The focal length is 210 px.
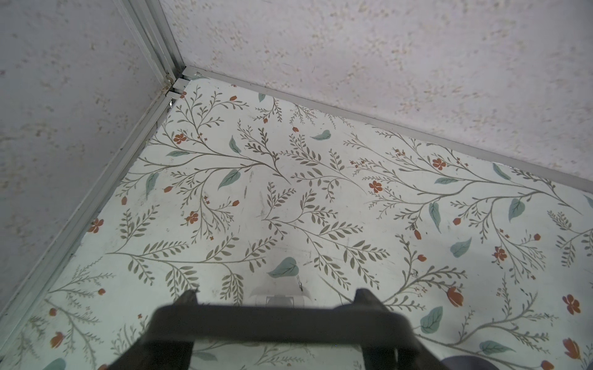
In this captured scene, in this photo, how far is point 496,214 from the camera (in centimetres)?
23.1

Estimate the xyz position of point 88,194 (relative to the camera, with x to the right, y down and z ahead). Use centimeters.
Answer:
(-26.5, 1.4, 28.4)

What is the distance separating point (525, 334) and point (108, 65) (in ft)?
1.756

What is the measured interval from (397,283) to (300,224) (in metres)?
0.110

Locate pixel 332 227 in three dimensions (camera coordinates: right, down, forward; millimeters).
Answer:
(55, 46, 228)

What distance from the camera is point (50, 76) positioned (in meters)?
0.224

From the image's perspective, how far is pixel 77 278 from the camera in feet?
0.693

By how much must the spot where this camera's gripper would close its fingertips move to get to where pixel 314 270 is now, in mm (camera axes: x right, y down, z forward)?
(32, 34, 116)

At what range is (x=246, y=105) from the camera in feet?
0.970

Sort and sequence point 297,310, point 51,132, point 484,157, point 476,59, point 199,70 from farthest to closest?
point 199,70, point 484,157, point 51,132, point 476,59, point 297,310

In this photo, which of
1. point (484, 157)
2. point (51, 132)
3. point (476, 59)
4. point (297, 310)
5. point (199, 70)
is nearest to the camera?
point (297, 310)

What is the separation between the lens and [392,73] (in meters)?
0.243

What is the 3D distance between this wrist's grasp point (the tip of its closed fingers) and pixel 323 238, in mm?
136

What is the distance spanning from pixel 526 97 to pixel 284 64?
0.872 ft

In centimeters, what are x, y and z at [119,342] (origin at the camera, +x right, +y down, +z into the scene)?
(-14.9, 13.8, 19.0)

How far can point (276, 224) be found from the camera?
0.230m

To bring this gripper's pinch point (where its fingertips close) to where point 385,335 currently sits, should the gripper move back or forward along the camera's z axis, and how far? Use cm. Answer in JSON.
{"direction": "back", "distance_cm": 4.2}

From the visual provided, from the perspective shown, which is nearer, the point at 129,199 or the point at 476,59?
the point at 476,59

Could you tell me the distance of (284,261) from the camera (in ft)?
0.705

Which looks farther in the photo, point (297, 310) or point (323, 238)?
point (323, 238)

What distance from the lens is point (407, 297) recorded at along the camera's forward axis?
20.1 centimetres

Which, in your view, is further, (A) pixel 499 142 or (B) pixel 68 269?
(A) pixel 499 142

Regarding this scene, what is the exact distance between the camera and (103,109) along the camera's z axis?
0.283 meters

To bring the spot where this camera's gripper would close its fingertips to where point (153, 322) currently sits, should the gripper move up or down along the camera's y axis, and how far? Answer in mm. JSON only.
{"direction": "up", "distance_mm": 16}

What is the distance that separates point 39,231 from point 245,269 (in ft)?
0.842

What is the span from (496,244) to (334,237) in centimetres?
17.1

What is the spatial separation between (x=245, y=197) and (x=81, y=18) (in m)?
0.267
